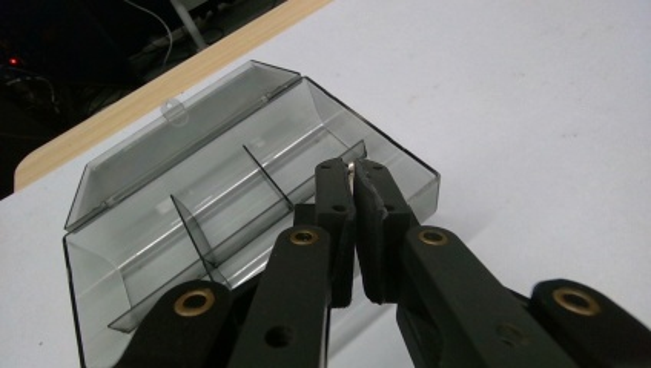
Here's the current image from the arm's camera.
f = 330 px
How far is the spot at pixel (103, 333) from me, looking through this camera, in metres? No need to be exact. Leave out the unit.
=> 0.17
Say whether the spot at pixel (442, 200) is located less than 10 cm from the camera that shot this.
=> no
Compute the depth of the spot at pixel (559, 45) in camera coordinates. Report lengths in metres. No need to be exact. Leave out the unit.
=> 0.25
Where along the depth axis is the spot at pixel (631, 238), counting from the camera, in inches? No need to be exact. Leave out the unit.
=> 6
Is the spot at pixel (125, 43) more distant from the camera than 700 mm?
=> yes
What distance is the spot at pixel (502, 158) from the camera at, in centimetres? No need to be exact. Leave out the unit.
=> 20
